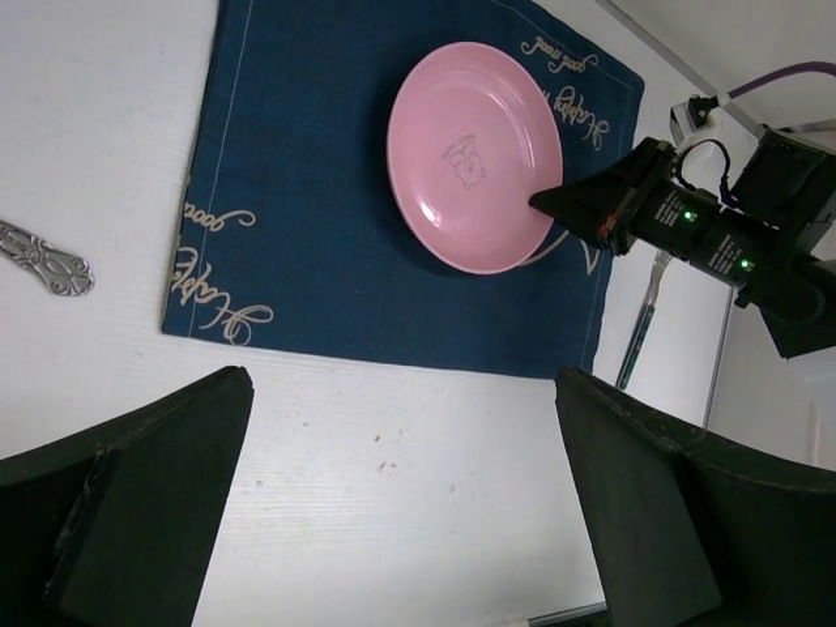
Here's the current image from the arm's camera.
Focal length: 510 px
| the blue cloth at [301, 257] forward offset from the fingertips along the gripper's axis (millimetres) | 205 |
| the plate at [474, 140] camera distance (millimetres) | 471 |
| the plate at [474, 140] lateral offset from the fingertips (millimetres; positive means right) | 56 |
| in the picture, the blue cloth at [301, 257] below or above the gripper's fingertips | above |
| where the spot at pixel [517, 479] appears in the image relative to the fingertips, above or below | below |
